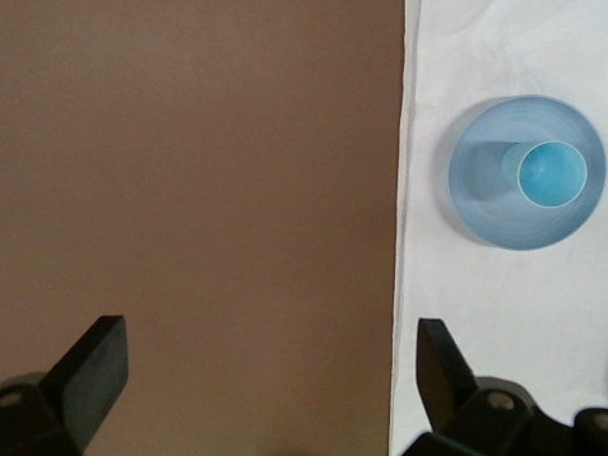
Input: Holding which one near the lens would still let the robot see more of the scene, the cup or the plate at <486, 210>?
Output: the cup
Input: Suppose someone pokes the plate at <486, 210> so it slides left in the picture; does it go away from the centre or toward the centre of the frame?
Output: toward the centre
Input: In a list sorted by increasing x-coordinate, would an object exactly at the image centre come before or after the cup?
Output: before
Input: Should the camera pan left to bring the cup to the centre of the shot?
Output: no
